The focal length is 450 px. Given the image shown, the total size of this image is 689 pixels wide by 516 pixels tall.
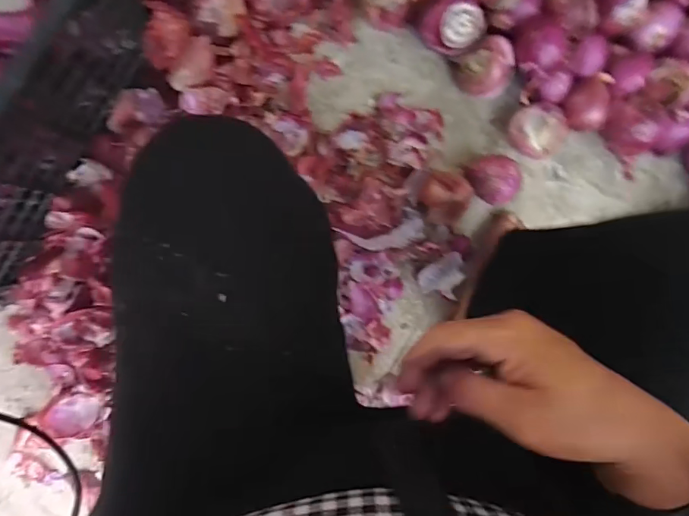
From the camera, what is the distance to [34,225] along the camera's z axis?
0.629 metres

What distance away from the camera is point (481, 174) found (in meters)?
0.729

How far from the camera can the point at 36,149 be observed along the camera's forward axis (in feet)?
1.796

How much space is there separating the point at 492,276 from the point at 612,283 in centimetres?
21.1

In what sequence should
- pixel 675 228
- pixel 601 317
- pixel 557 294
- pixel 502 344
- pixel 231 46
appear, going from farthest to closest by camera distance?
pixel 231 46, pixel 557 294, pixel 601 317, pixel 675 228, pixel 502 344

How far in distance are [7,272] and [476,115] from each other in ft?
2.449

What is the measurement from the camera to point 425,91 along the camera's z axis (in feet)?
2.490

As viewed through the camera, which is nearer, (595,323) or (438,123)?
(595,323)

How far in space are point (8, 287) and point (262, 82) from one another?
1.613ft

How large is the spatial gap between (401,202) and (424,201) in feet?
0.127

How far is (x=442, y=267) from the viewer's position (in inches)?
30.24

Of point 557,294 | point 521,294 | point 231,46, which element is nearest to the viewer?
point 557,294

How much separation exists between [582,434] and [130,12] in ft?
2.112

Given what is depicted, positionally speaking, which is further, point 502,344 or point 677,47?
point 677,47

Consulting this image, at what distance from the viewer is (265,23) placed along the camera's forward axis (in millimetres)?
698

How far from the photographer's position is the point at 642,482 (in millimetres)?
228

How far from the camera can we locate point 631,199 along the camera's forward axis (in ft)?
2.669

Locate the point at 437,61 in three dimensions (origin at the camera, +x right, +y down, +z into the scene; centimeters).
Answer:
(14.9, -31.3, 74.0)

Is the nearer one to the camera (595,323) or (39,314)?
(595,323)

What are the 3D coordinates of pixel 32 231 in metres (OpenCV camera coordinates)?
(-0.435, -0.037, 0.632)

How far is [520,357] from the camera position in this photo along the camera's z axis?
0.770ft

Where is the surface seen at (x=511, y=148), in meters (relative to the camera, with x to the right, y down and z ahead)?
(0.288, -0.188, 0.795)

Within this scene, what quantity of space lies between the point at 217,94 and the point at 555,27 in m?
0.509
